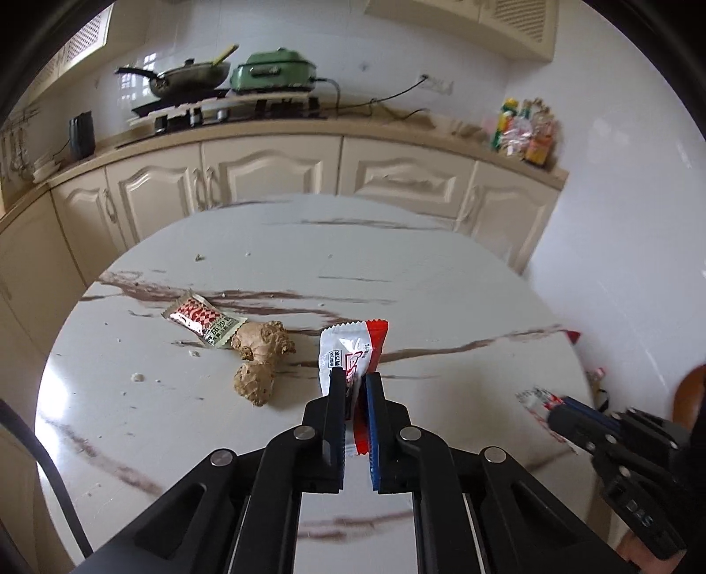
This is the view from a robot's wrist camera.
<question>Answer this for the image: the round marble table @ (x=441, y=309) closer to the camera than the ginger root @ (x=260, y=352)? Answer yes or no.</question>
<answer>no</answer>
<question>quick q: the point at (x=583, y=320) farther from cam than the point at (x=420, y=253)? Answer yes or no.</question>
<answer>yes</answer>
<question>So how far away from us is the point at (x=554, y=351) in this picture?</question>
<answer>20.0 cm</answer>
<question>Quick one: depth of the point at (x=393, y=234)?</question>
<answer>31.1 cm</answer>
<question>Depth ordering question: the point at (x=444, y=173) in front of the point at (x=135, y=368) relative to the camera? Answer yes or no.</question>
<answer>no</answer>
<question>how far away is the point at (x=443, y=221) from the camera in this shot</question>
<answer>79.9 cm</answer>
